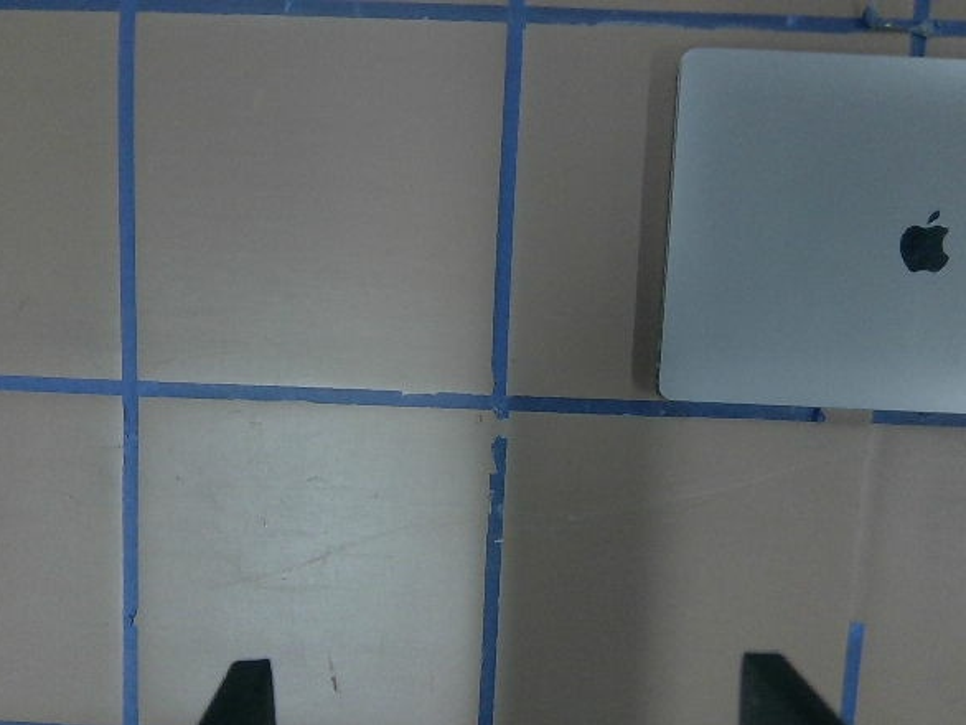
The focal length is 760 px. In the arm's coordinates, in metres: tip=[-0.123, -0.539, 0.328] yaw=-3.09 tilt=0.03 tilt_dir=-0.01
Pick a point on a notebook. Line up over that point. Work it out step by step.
Notebook: pixel (818, 251)
Going straight down, the gripper lands at: (476, 433)
Gap right in the picture ≈ 0.208 m
Gap up in the picture ≈ 0.113 m
Picture right, in the arm's axes = (cos(yaw), sin(yaw)) = (cos(-3.09), sin(-3.09)) = (-0.999, -0.052)
Picture up, in the arm's axes = (-sin(yaw), cos(yaw)) = (0.052, -0.999)
Move = gap right × picture right + gap up × picture up = 0.208 × (-0.999, -0.052) + 0.113 × (0.052, -0.999) = (-0.202, -0.124) m
Goal = tip + move = (-0.123, -0.539) + (-0.202, -0.124) = (-0.325, -0.663) m
Distance to move = √((-0.202)² + (-0.124)²) = 0.237 m
Lined up to begin with (within 0.02 m)? 0.237 ≥ 0.02, so no
